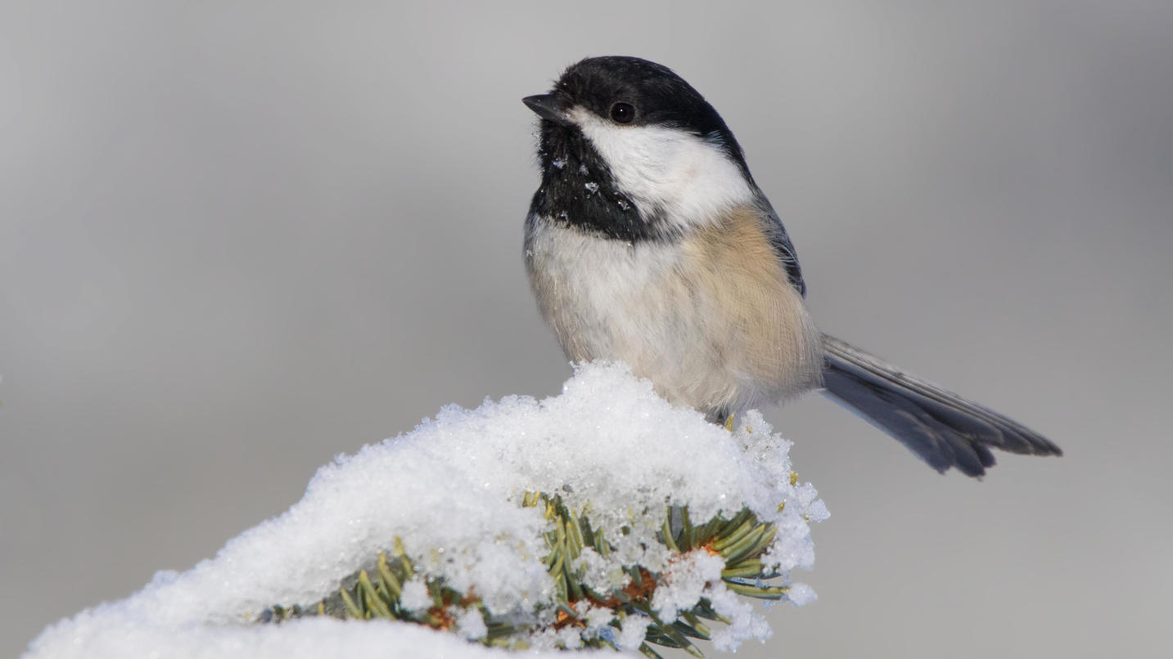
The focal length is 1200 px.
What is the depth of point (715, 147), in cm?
22.9
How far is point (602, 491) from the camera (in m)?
0.149
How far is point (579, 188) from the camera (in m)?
0.215
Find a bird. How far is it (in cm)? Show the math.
Location: (705, 267)
Endpoints: (522, 99), (982, 474)
Apparent span = sqrt((982 - 522)**2 + (474 - 99)**2) = 593 px
Physical span ~ 10.7 cm
Depth = focal length * physical span / apparent span = 1200 * 10.7 / 593 = 21.7 cm
